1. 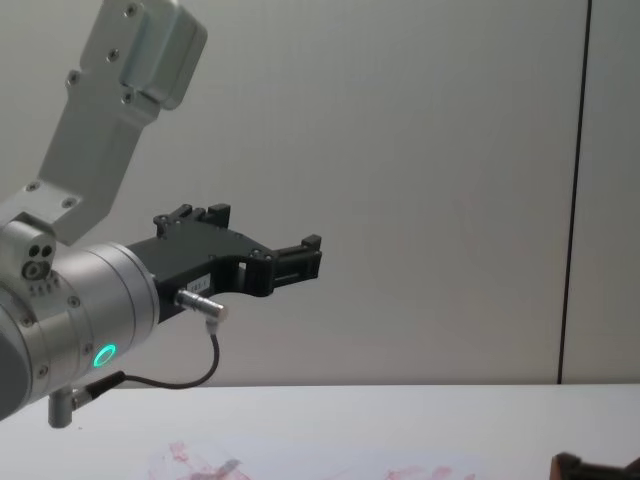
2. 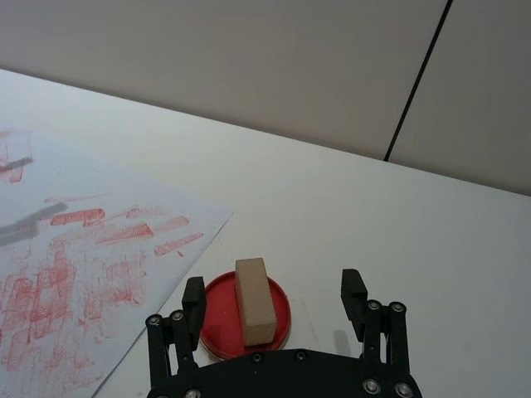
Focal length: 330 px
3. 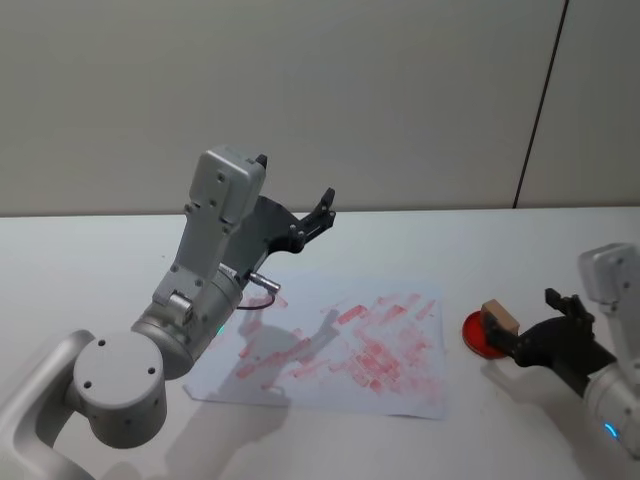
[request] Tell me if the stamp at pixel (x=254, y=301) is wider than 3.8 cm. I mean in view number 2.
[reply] no
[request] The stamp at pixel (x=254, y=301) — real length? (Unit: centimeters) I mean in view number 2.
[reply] 5.0 cm
